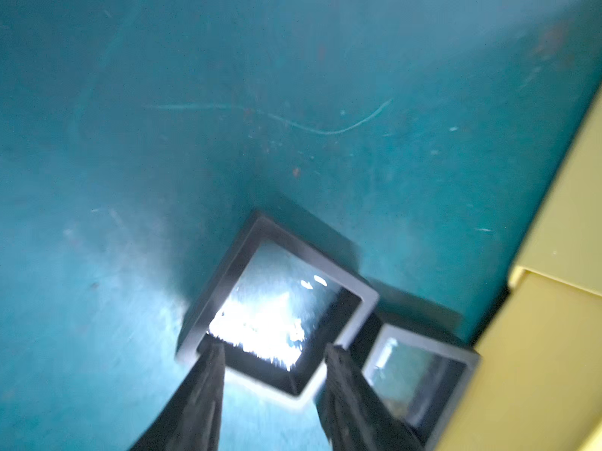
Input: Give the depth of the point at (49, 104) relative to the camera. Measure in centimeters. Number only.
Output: 8.6
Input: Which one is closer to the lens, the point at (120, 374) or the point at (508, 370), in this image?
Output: point at (120, 374)
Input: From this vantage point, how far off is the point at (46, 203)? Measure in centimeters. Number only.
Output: 9.3
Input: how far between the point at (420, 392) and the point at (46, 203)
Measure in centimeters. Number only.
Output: 21.9
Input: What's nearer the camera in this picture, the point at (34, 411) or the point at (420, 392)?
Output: point at (34, 411)
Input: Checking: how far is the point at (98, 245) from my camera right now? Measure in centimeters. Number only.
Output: 10.1
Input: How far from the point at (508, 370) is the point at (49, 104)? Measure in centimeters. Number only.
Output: 24.8
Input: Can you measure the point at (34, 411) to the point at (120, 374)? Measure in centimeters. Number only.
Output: 4.0
